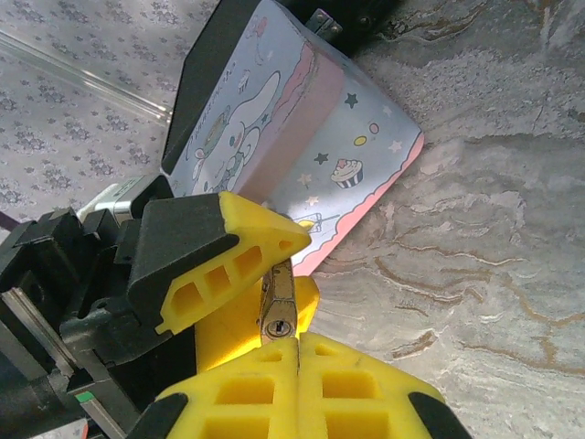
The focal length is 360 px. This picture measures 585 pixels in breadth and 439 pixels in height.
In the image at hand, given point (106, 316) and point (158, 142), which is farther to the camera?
point (158, 142)

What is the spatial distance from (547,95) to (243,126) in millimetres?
143

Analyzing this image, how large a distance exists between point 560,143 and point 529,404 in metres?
0.10

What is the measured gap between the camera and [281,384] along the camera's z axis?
6.7 centimetres

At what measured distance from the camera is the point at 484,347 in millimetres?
135

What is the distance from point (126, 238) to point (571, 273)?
0.17 metres

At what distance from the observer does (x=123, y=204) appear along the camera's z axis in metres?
0.18

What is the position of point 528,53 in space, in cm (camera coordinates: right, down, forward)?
(10.5, -7.4, 15.8)

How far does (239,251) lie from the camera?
123 mm

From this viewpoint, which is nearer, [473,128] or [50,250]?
[50,250]

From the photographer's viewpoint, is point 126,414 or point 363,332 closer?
point 126,414

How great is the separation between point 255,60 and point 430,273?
0.503 ft

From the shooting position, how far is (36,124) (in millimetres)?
699

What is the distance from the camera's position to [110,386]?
11.3cm

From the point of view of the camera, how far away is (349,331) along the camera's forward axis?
19.1 centimetres

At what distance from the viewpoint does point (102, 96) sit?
79.3cm

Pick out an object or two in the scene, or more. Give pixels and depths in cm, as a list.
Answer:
- padlock (278, 315): 12.3 cm

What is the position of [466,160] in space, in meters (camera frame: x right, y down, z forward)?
(0.081, -0.028, 0.166)
